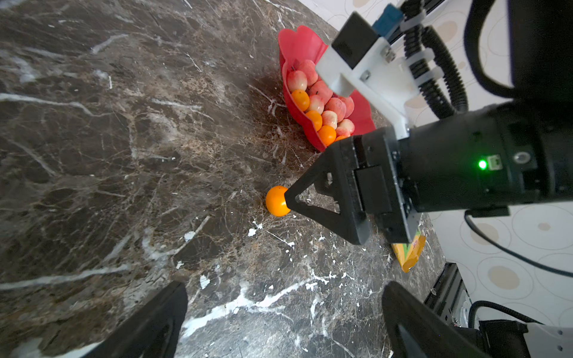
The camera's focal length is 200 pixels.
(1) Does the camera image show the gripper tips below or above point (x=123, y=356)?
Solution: Above
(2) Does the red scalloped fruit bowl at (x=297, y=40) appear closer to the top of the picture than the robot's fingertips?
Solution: Yes
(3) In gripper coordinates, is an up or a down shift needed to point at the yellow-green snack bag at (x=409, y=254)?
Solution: Down
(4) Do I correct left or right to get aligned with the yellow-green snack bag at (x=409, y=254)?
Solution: Right
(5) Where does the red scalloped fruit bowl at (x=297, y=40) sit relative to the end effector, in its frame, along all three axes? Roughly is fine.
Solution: Right: 2 cm / up: 13 cm / forward: 34 cm
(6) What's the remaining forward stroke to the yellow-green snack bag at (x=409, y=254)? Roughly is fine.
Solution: 23 cm
